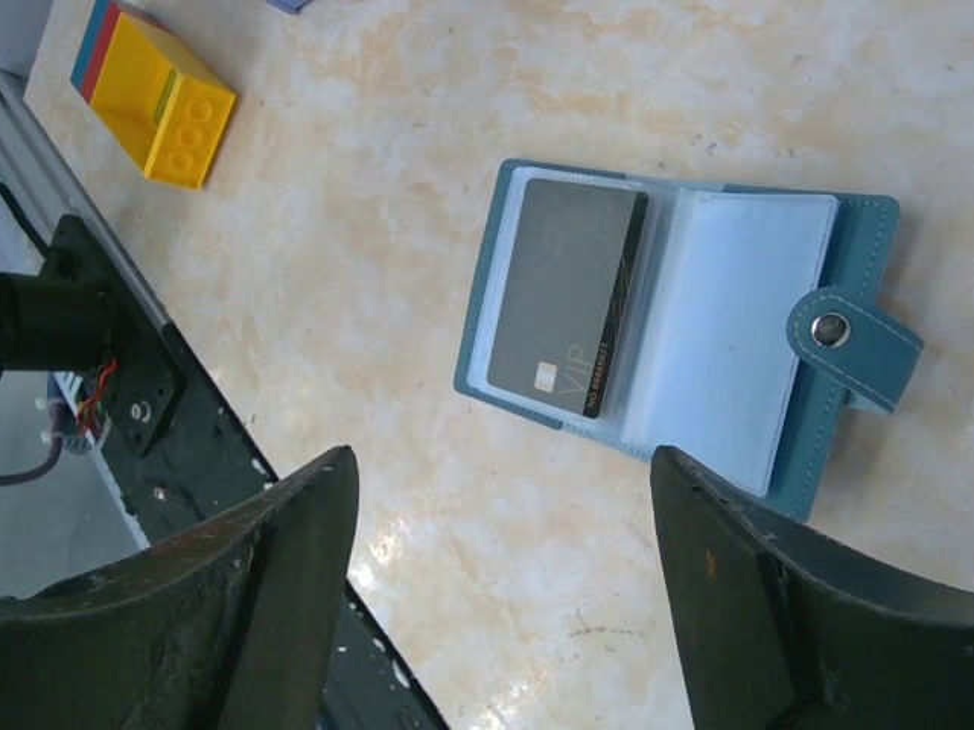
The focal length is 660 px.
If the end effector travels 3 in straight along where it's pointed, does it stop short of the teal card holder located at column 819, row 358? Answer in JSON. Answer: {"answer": false}
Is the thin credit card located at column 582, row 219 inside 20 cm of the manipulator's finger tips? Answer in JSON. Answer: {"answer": true}
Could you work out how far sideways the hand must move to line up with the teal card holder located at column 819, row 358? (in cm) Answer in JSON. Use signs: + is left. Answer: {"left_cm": -8.4}
